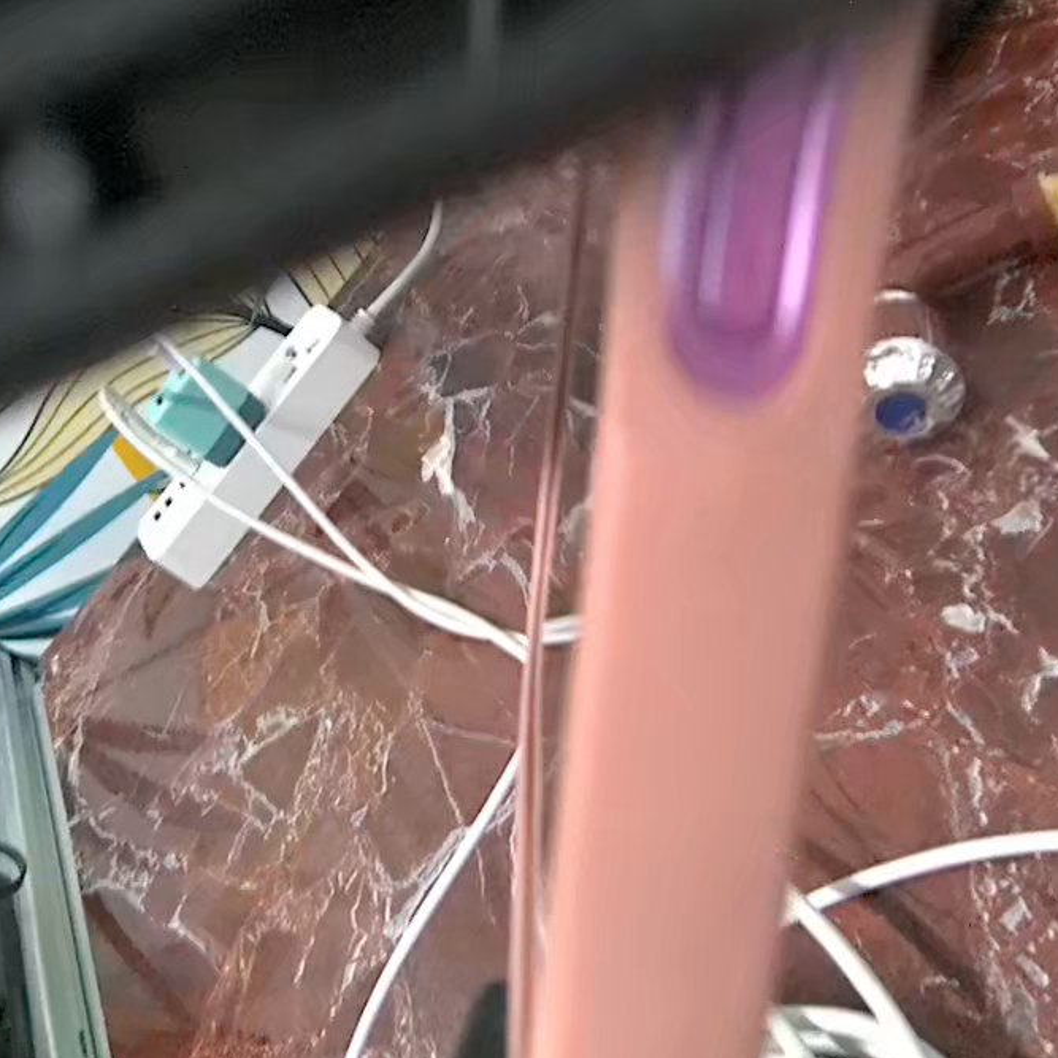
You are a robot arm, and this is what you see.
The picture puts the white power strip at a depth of 23.3 in.
